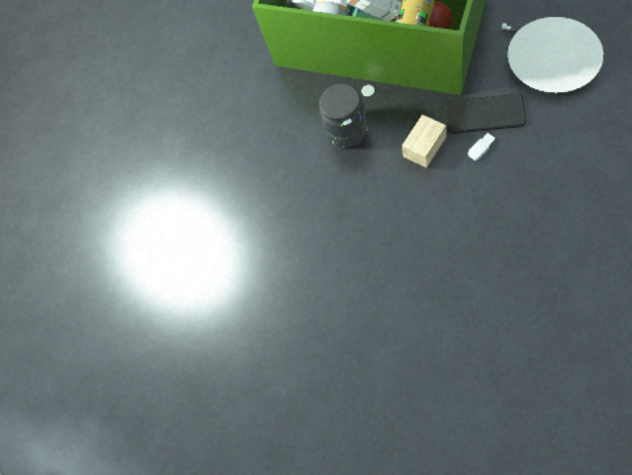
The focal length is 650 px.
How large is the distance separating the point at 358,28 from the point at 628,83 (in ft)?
1.65

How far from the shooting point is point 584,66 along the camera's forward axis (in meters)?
1.19

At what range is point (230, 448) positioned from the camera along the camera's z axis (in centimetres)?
105.2

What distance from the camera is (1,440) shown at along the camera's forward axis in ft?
3.70

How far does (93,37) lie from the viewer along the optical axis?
1443 millimetres

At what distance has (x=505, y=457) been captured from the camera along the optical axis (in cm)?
97.0

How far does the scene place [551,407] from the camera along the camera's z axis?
984mm

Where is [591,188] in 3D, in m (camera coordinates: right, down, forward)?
(0.473, -0.083, 1.103)

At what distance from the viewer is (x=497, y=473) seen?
96.4 cm

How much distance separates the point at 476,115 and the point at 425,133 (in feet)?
0.37

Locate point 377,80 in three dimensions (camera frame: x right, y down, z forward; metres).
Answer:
(0.120, -0.303, 1.263)

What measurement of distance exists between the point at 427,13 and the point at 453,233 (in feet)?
1.30

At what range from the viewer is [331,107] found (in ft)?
3.74

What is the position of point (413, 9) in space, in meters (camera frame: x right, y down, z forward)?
(0.172, -0.403, 1.150)

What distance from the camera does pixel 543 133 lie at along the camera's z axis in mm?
1159
